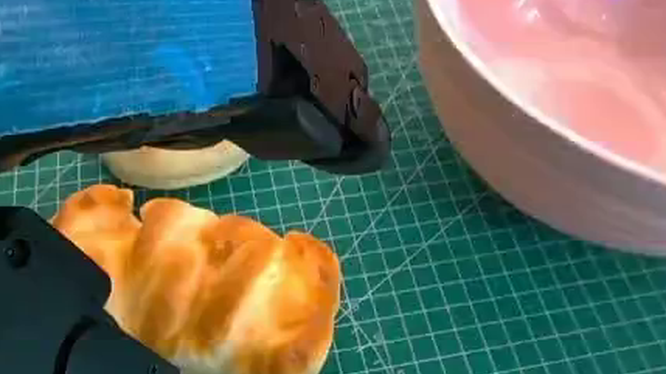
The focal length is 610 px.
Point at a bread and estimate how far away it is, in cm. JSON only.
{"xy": [148, 166], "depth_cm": 25.4}
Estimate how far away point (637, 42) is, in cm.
29.5
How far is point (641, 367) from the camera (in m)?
0.230
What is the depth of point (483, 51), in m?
0.281
